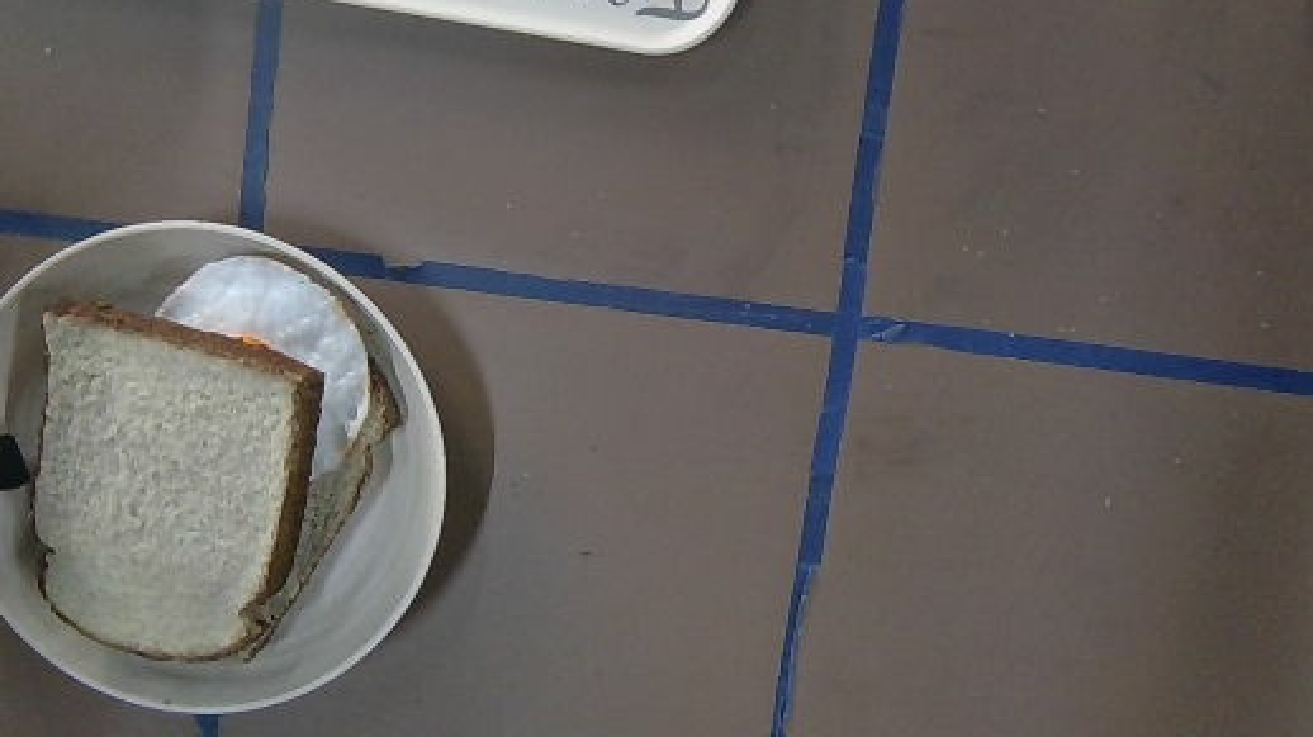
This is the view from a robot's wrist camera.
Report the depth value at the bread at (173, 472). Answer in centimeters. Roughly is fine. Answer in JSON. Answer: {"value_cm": 46}
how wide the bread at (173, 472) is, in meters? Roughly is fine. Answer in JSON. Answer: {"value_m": 0.11}
